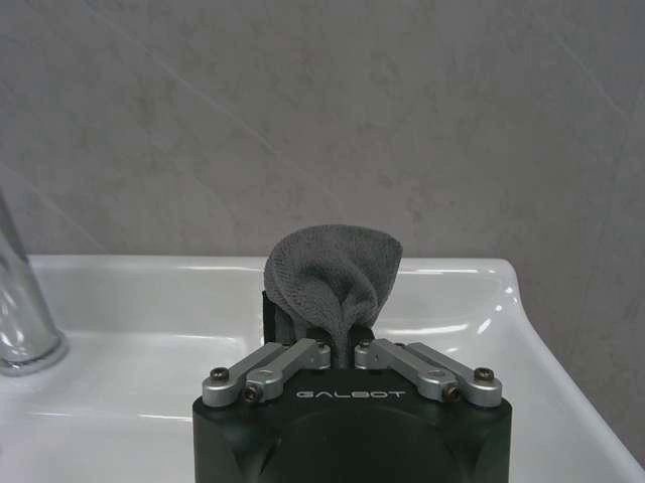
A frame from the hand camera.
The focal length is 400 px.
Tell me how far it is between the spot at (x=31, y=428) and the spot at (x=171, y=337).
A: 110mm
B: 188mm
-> A
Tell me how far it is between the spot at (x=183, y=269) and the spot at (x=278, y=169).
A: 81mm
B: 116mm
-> B
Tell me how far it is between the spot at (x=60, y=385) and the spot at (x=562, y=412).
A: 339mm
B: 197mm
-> A
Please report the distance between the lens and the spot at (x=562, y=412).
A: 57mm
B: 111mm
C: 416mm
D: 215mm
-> D
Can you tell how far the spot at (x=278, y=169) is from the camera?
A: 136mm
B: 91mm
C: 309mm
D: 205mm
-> C
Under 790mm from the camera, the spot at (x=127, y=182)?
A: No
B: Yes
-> B
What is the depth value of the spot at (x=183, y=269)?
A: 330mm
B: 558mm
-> A
